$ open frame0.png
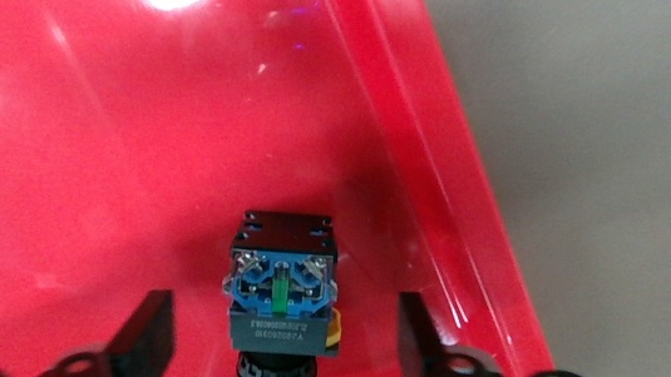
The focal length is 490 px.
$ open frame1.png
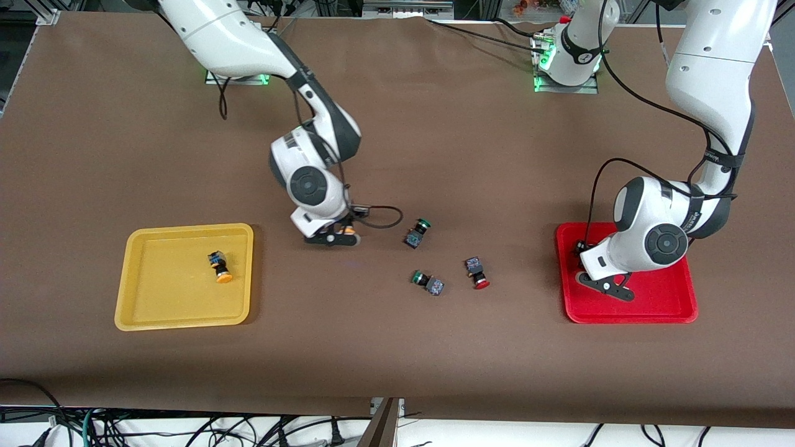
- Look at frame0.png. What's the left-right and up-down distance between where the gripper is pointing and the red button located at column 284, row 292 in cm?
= 0.0 to the left, then 0.9 up
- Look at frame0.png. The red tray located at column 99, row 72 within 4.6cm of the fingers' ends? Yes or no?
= no
